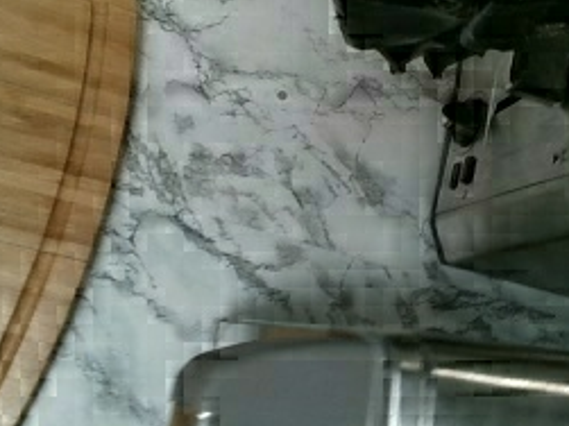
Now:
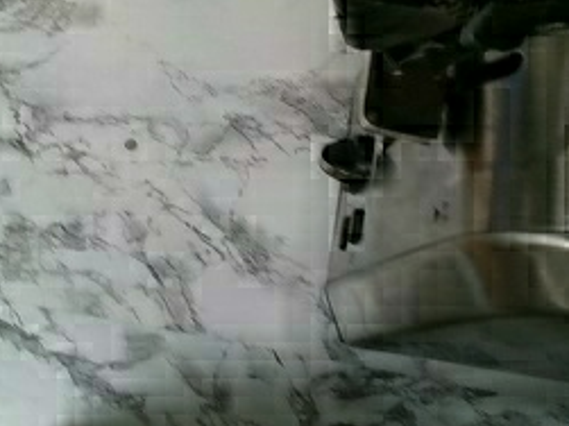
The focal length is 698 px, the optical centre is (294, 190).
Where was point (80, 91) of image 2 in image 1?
[245, 51]
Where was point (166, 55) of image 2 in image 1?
[311, 26]
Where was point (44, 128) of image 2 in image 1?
[218, 77]
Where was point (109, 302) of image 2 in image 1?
[265, 218]
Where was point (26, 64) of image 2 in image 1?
[205, 25]
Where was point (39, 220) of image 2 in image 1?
[214, 151]
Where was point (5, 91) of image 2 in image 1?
[190, 46]
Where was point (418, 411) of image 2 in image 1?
[493, 324]
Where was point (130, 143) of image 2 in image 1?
[281, 95]
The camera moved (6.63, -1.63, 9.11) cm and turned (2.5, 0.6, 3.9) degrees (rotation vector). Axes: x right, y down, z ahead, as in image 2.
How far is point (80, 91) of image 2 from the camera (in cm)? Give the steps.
Match in image 1: (245, 51)
Lens distortion: small
With the camera's turn undone = (245, 51) rotated by (-2.5, -0.6, -3.9) degrees = (230, 86)
Disparity in x = 230 - 80 = 150 px
Pixels from centre = 230 - 294 = -64 px
Depth = (focal length * move right - pixels from centre * move ahead) / disparity = (698 * 6.63 - (-64) * 9.11) / 150 = (4627.74 - (-583.04)) / 150 = 5210.78 / 150 = 34.7 cm
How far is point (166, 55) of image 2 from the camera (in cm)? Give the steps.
Match in image 1: (311, 26)
Lens distortion: small
With the camera's turn undone = (311, 26) rotated by (-2.5, -0.6, -3.9) degrees = (294, 57)
Disparity in x = 294 - 166 = 128 px
Pixels from centre = 294 - 294 = 0 px
Depth = (focal length * move right - pixels from centre * move ahead) / disparity = (698 * 6.63 - 0 * 9.11) / 128 = (4627.74 - 0) / 128 = 4627.74 / 128 = 36.2 cm
